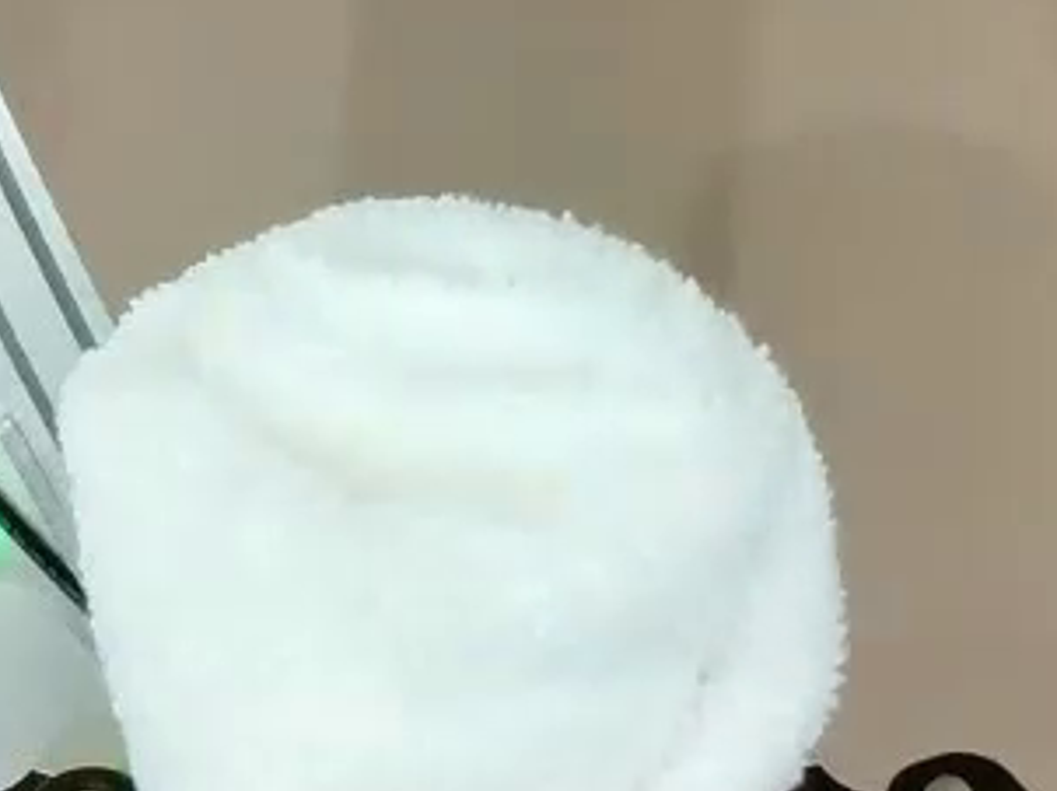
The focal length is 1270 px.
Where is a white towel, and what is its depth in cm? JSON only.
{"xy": [453, 509], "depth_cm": 9.2}
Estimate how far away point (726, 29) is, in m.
0.263
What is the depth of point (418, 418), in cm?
9.6
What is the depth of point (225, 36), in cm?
27.5
